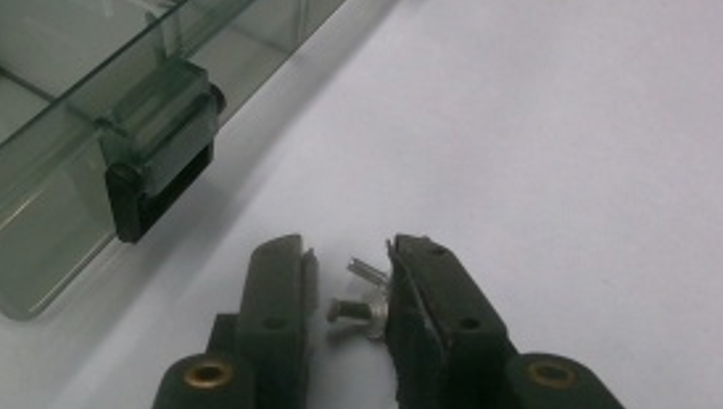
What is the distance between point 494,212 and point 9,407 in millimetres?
109

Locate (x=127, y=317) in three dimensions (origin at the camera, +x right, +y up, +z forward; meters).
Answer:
(-0.046, -0.022, 0.106)

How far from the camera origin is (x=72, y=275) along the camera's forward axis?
0.343 ft

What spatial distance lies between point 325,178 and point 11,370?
3.02 inches

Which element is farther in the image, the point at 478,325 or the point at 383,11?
the point at 383,11

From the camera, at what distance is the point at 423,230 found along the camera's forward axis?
13.1cm

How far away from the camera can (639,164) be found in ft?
0.509

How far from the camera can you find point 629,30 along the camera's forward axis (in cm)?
18.9

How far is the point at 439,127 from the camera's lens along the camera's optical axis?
15.1 centimetres

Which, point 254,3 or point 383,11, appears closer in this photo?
point 254,3

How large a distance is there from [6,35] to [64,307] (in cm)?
6.5

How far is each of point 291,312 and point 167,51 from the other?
5.3 centimetres

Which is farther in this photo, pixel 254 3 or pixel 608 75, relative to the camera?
pixel 608 75

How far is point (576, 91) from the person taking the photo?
0.168 metres

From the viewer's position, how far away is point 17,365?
0.096m

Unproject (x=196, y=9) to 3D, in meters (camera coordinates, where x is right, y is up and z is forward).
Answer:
(-0.029, 0.034, 0.101)

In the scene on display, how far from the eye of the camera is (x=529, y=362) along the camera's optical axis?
0.239ft

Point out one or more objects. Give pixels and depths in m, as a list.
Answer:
- small metal wing screw [365,310]: 0.103 m
